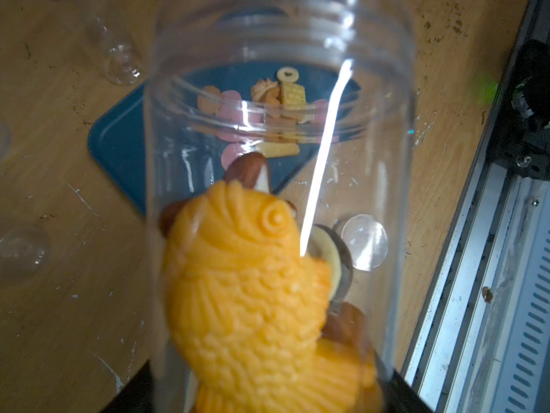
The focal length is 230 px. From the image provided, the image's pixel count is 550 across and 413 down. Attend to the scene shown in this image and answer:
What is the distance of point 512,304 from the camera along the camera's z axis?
10.95 inches

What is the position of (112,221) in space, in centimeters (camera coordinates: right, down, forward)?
(-19.0, 1.7, 25.8)

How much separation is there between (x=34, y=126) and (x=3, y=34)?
0.147m

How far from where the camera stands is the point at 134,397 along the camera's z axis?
58 millimetres

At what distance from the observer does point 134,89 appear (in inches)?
11.71

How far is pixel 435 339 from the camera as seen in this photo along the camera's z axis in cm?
26.7

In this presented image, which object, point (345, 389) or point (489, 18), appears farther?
point (489, 18)

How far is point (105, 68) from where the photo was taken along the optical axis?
0.990 ft

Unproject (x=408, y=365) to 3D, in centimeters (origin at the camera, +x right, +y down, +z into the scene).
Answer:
(14.4, 16.2, 25.8)

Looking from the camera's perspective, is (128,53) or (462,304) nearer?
(462,304)

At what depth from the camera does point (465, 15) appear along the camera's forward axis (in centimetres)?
38.1

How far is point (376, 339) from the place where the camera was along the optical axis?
264 millimetres

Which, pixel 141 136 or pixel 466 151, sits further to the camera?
pixel 466 151

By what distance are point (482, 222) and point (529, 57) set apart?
0.249 meters

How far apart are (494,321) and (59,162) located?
0.538 meters

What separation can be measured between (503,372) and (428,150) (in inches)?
9.77

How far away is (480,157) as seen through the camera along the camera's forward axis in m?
0.324
